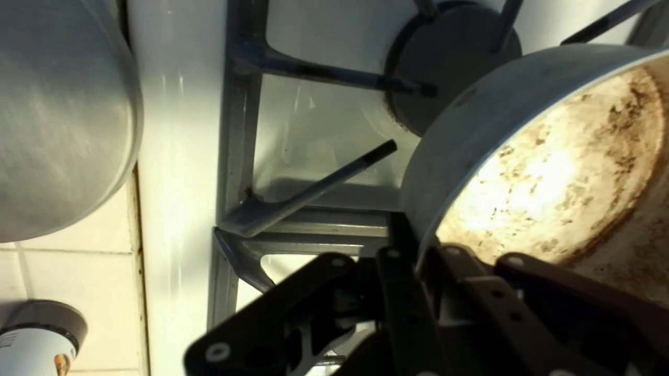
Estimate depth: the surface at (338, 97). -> 0.242 meters
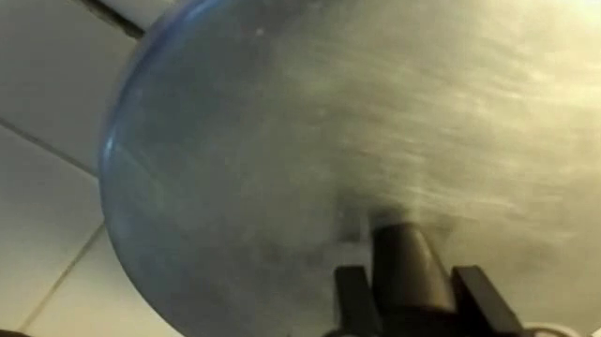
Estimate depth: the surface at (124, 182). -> 0.168 meters
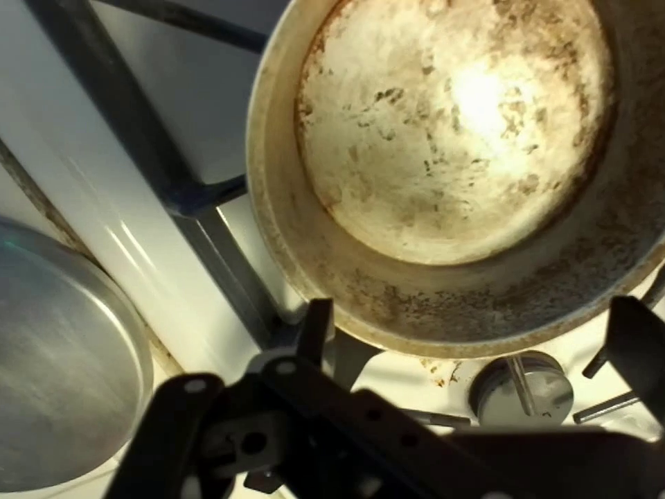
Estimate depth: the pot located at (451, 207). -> 0.232 meters
